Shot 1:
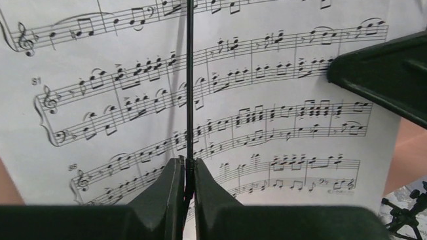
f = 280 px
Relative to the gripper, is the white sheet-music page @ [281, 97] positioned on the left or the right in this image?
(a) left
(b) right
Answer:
(b) right
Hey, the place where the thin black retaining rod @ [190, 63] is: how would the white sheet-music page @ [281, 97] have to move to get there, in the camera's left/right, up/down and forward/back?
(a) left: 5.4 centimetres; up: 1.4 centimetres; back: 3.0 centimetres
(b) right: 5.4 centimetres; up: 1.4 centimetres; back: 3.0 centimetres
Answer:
(a) left: 5.4 centimetres; up: 1.4 centimetres; back: 3.0 centimetres
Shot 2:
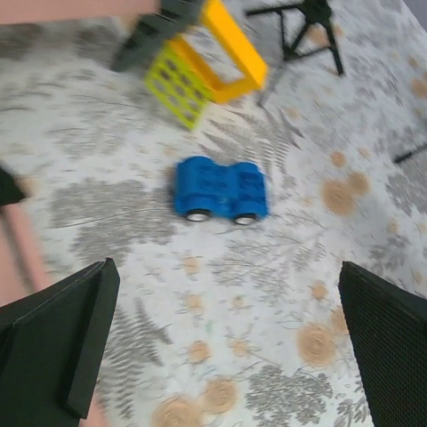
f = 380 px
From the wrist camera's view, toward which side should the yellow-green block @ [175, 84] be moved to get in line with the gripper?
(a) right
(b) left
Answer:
(a) right
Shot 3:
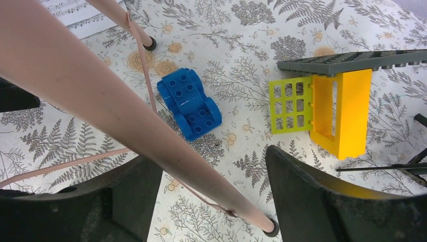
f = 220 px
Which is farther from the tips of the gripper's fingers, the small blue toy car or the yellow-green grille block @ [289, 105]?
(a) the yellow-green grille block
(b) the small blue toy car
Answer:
(a) the yellow-green grille block
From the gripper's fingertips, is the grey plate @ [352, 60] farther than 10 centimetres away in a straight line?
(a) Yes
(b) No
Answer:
(a) Yes
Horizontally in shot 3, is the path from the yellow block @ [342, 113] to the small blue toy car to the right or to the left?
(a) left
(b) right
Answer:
(a) left
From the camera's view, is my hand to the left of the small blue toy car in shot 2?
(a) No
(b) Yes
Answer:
(a) No
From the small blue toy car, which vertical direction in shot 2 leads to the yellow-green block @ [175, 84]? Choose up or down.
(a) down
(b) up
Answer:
(b) up
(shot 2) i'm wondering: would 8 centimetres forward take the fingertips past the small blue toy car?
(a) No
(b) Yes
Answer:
(a) No
